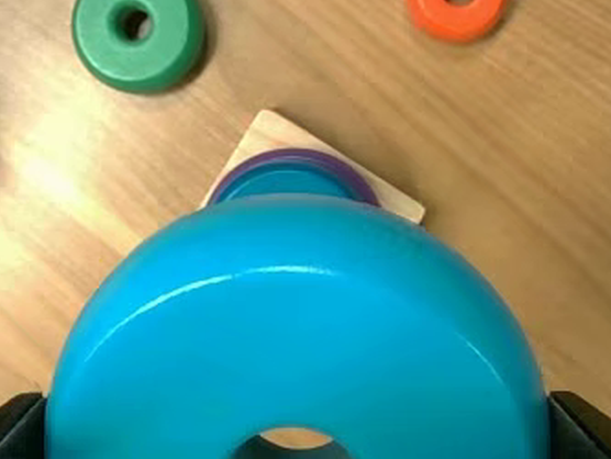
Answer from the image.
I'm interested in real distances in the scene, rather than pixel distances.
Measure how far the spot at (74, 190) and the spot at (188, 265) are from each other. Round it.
~10 inches
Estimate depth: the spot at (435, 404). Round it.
~3 inches
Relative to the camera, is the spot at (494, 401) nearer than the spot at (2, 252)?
yes
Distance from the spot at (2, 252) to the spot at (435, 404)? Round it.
~11 inches
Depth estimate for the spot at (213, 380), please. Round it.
~3 inches
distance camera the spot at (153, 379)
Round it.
~3 inches
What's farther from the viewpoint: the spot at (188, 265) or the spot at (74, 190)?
the spot at (74, 190)
